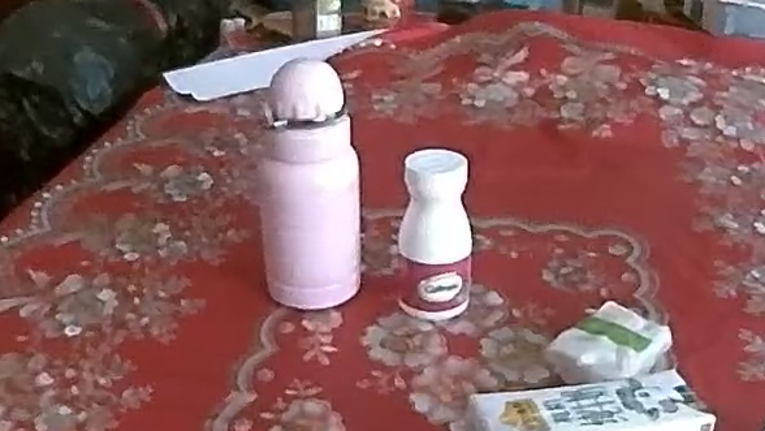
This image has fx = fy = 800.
Operator: If the photo were a map with north at the top, would the pink flask be south of the white bottle seen at [437, 229]?
A. no B. yes
Robot: A
Operator: To pass between the pink flask and the white bottle seen at [437, 229] without going around either, which side of the pink flask should the fingers skim past, right or left?
A. left B. right
Robot: B
Operator: With left and right reversed by mistake, which of the pink flask or the white bottle seen at [437, 229] would be picked as 'the one on the left'?
A. the pink flask B. the white bottle
Robot: B
